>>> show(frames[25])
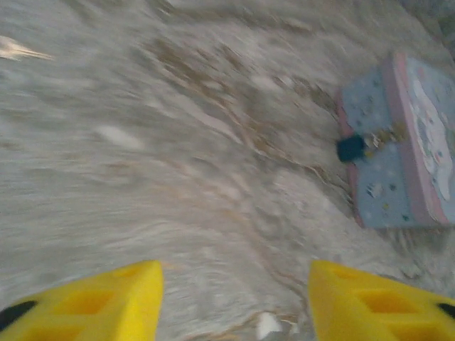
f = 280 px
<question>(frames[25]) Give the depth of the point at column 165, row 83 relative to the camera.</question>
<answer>approx. 8.9 inches</answer>
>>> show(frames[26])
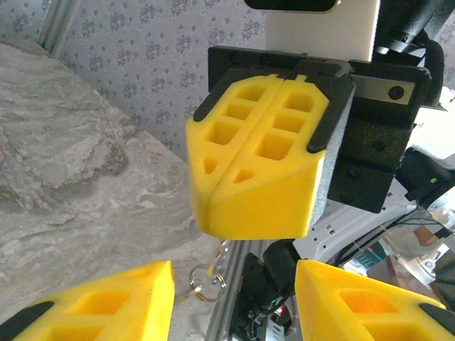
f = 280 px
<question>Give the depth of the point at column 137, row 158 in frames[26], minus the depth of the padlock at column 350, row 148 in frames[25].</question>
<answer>13.2 inches</answer>
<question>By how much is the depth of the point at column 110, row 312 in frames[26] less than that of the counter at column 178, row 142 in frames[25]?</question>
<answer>5.7 inches</answer>
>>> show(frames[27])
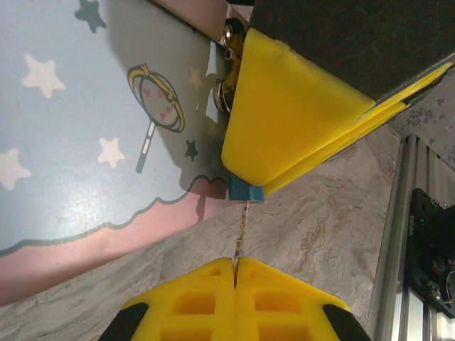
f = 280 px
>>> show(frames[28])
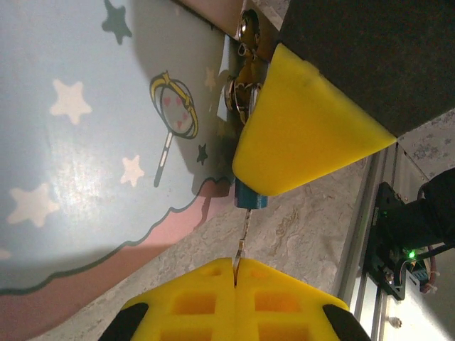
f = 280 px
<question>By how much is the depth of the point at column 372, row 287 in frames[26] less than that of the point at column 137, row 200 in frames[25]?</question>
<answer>4.8 inches</answer>
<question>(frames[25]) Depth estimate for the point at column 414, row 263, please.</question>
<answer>approx. 12.8 inches</answer>
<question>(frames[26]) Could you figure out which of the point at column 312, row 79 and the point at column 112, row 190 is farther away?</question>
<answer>the point at column 112, row 190</answer>
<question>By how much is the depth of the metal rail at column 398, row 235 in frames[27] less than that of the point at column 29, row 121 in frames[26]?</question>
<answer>5.5 inches</answer>
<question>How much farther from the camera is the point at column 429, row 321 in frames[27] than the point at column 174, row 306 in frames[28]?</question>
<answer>9.2 inches</answer>
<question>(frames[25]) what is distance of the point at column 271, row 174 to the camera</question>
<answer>approx. 10.0 inches</answer>
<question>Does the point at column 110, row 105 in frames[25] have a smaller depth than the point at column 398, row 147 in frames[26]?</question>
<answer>no</answer>
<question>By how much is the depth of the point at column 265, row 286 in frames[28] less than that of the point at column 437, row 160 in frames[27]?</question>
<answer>20.4 inches</answer>
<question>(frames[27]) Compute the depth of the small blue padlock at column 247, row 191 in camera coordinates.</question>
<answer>approx. 3.6 inches</answer>
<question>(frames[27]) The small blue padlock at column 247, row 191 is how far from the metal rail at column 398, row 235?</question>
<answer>approx. 14.0 inches</answer>
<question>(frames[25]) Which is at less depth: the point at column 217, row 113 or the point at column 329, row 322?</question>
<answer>the point at column 329, row 322</answer>
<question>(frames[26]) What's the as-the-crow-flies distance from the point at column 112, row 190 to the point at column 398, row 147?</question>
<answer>approx. 19.4 inches</answer>
